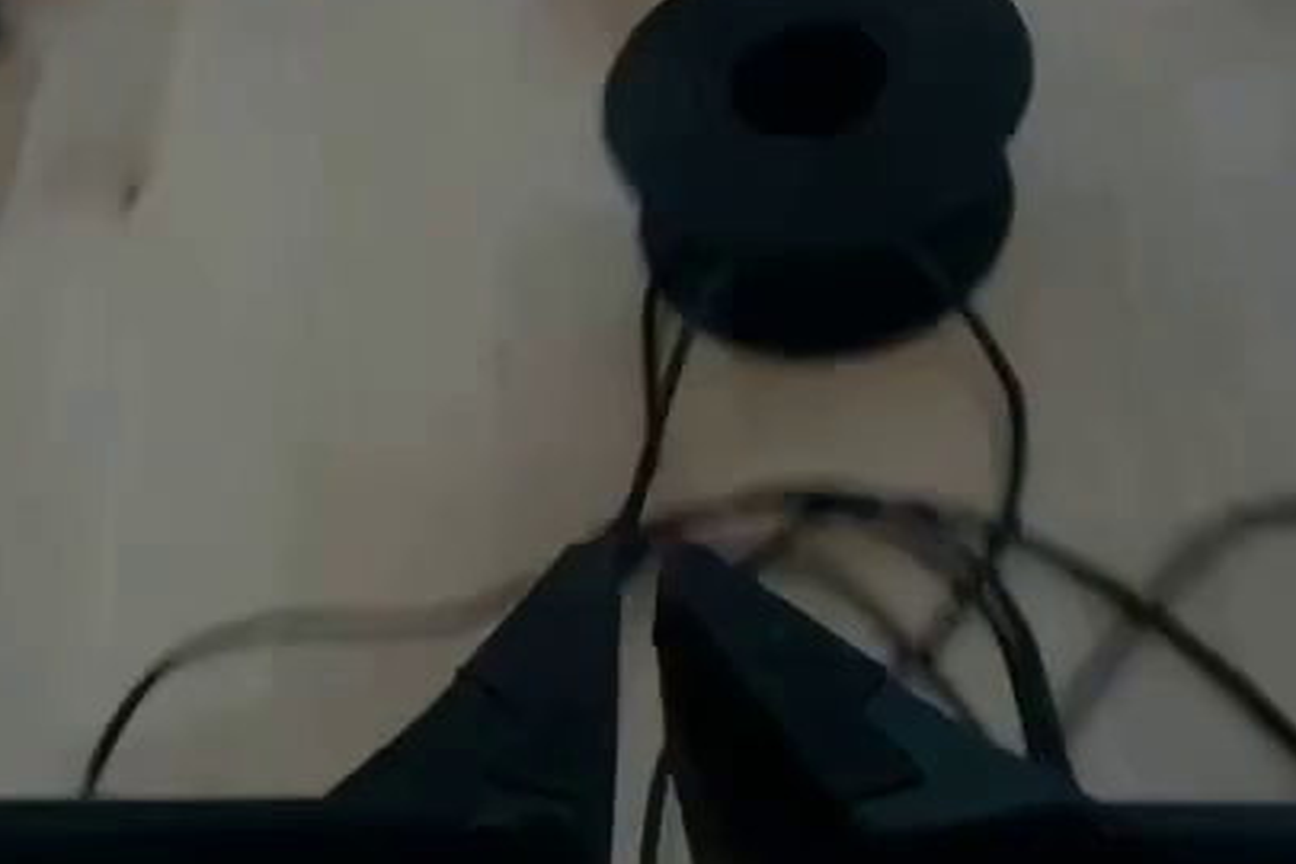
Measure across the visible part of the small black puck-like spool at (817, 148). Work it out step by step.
True span ~ 6.0 cm
Opposite edges: (635, 194), (1029, 95)
Span in pixels = sqrt((1029 - 635)**2 + (194 - 95)**2) = 406 px
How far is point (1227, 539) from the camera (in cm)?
14.7
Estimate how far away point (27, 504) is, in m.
0.216
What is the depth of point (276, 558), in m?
0.192
